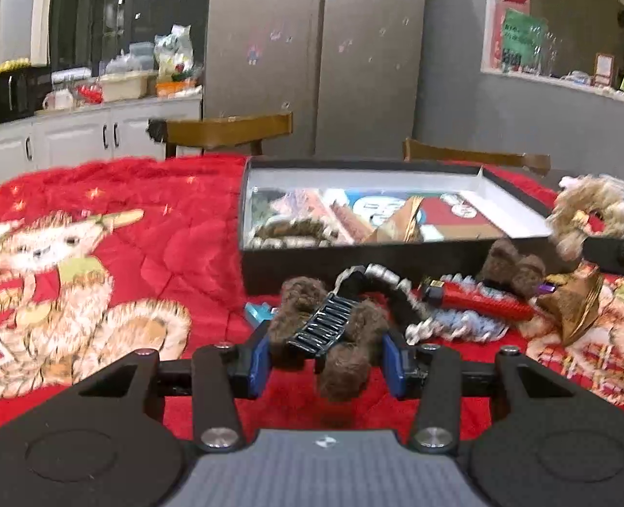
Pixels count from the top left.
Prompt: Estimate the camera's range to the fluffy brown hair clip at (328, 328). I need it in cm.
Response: 13.5 centimetres

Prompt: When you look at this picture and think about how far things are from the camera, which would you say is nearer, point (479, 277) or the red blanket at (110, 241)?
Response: point (479, 277)

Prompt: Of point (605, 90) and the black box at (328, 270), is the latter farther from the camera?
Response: no

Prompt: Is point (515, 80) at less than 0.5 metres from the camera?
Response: no

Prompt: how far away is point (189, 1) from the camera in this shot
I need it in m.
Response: 1.656 metres

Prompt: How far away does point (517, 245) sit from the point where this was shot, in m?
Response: 0.266 metres

